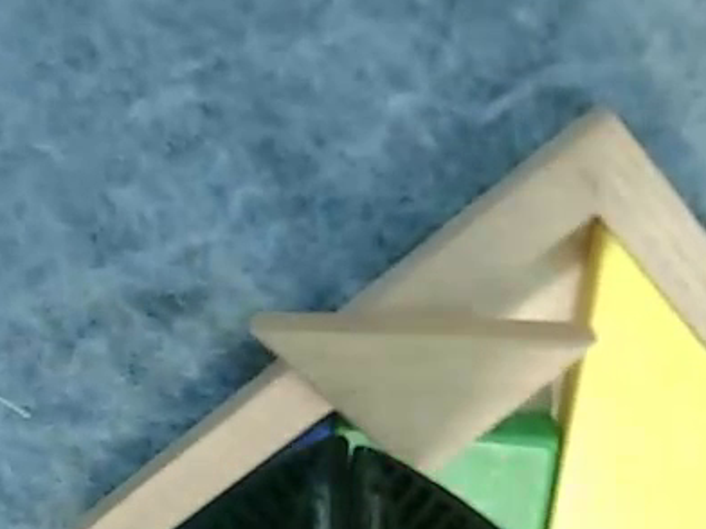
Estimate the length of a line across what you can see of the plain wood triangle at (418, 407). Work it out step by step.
Physical size ~ 2.2 cm
Endpoints: (417, 464), (421, 315)
Apparent size = sqrt((421 - 417)**2 + (464 - 315)**2) = 149 px
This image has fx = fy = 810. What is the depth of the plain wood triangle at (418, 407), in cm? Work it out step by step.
Depth = focal length * physical size / apparent size = 810 * 2.2 / 149 = 12.0 cm
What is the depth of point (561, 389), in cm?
12.9
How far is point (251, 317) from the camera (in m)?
0.131
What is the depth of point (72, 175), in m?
0.122
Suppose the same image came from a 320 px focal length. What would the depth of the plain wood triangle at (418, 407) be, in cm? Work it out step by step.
Depth = focal length * physical size / apparent size = 320 * 2.2 / 149 = 4.7 cm
